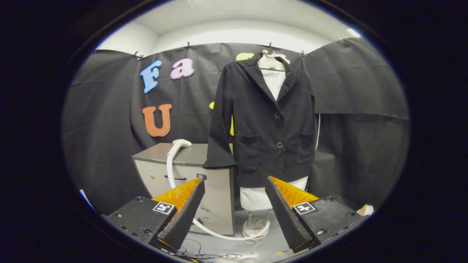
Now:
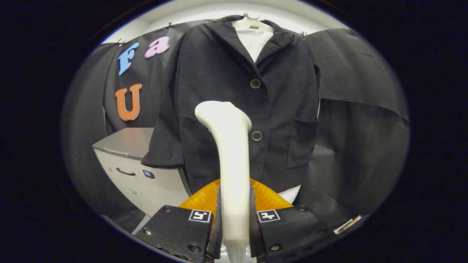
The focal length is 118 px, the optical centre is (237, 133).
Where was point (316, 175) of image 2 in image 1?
[321, 177]
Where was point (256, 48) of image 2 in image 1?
[275, 89]
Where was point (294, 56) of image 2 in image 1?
[298, 92]
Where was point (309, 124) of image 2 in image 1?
[308, 135]
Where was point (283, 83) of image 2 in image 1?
[292, 113]
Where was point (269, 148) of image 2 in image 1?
[286, 151]
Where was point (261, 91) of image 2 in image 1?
[281, 119]
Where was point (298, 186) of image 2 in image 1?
[305, 177]
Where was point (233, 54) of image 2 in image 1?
[265, 97]
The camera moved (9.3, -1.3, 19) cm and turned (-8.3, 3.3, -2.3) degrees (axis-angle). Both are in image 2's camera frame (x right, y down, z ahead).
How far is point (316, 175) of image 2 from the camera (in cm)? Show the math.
Same point in image 1: (321, 177)
Lens distortion: too large to triangulate
Depth by eye ≈ 72.6 cm
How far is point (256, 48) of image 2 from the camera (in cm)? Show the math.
Same point in image 1: (275, 89)
Lens distortion: too large to triangulate
Depth by eye ≈ 21.4 cm
